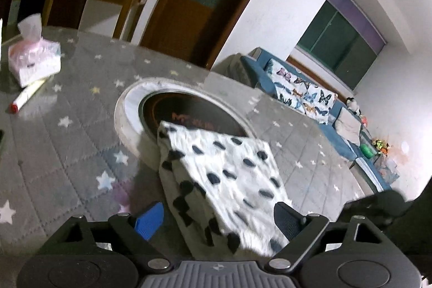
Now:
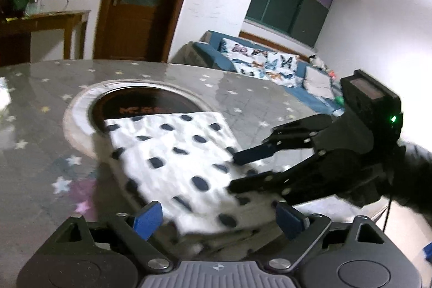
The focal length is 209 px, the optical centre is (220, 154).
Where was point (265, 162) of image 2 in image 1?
[294, 204]
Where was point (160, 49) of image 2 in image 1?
[207, 52]
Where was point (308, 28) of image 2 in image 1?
[352, 70]
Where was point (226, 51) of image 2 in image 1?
[271, 73]
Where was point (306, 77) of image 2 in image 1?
[339, 118]
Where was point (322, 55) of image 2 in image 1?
[359, 100]
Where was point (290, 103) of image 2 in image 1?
[323, 146]
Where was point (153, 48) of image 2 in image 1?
[201, 49]
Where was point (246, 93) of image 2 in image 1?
[288, 127]
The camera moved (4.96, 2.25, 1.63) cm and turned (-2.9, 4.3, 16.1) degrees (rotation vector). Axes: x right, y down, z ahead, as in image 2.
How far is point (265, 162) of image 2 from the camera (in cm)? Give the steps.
Same point in image 1: (294, 204)
Lens distortion: too large to triangulate
Estimated depth ≈ 35.8 cm
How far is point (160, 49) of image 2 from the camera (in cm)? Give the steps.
Same point in image 1: (207, 52)
Lens distortion: too large to triangulate
Estimated depth ≈ 218.8 cm
